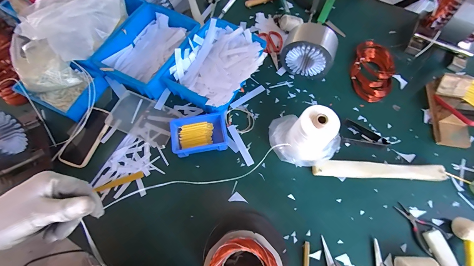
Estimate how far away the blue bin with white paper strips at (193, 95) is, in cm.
67.6
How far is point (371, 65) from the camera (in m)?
0.704
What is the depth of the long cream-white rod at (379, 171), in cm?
59.4
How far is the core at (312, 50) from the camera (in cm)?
68.6
